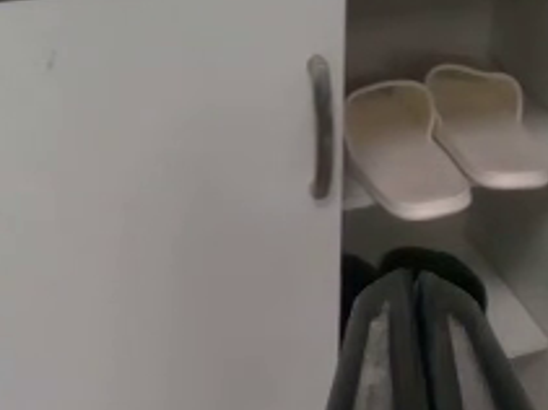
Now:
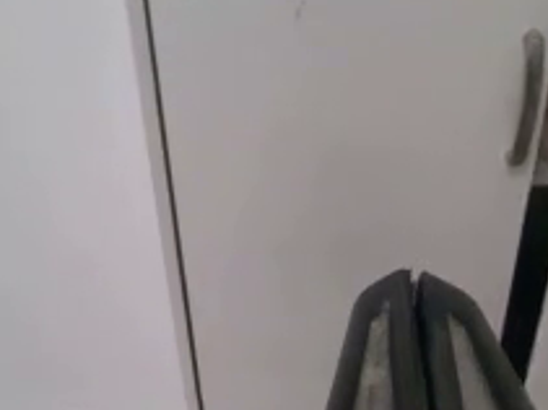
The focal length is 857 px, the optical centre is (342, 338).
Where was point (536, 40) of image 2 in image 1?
[320, 65]
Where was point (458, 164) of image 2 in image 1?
[260, 202]
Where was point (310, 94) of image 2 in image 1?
[79, 147]
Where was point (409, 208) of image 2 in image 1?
[215, 254]
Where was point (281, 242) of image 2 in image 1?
[78, 307]
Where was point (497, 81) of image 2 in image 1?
[286, 112]
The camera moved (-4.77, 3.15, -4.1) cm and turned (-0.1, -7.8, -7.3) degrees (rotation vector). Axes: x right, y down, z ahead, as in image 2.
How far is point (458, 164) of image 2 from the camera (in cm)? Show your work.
In image 1: (260, 202)
Lens distortion: small
With the camera's turn undone = (260, 202) rotated by (0.1, 7.8, 7.3) degrees = (395, 199)
Parallax in x = 395 - 458 = -63 px
Pixels from centre = 395 - 342 = 53 px
Depth = (focal length * move right - pixels from centre * move ahead) / parallax = (857 * (-4.77) - 53 * (-4.1)) / (-63) = (-4087.89 - (-217.3)) / (-63) = -3870.59 / (-63) = 61.4 cm
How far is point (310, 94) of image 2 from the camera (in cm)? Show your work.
In image 1: (79, 147)
Lens distortion: small
With the camera's turn undone = (79, 147) rotated by (0.1, 7.8, 7.3) degrees = (227, 127)
Parallax in x = 227 - 310 = -83 px
Pixels from centre = 227 - 342 = -115 px
Depth = (focal length * move right - pixels from centre * move ahead) / parallax = (857 * (-4.77) - (-115) * (-4.1)) / (-83) = (-4087.89 - 471.5) / (-83) = -4559.39 / (-83) = 54.9 cm
